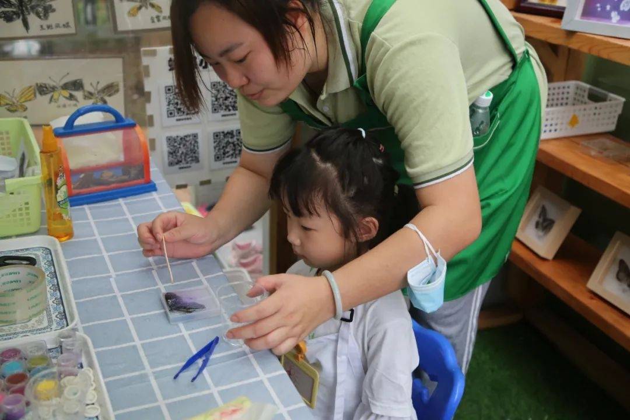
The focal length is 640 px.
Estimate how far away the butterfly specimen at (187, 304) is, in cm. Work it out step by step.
Endpoints: (164, 301), (205, 306)
Actual size ≈ 6.8 cm
Apparent size = √((205 − 164)² + (306 − 301)²) = 41 px
Depth = focal length × actual size ÷ apparent size = 640 × 6.8 ÷ 41 = 106.1 cm
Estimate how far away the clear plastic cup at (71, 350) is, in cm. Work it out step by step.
Endpoints: (72, 335), (72, 365)
Actual size ≈ 4.3 cm
Apparent size = 365 − 335 = 30 px
Depth = focal length × actual size ÷ apparent size = 640 × 4.3 ÷ 30 = 91.7 cm
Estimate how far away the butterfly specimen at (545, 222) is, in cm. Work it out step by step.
Endpoints: (545, 205), (536, 230)
Actual size ≈ 8.3 cm
Apparent size = √((545 − 536)² + (230 − 205)²) = 27 px
Depth = focal length × actual size ÷ apparent size = 640 × 8.3 ÷ 27 = 196.7 cm
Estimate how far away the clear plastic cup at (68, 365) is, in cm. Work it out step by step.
Endpoints: (68, 353), (68, 376)
Actual size ≈ 3.2 cm
Apparent size = 376 − 353 = 23 px
Depth = focal length × actual size ÷ apparent size = 640 × 3.2 ÷ 23 = 89.0 cm
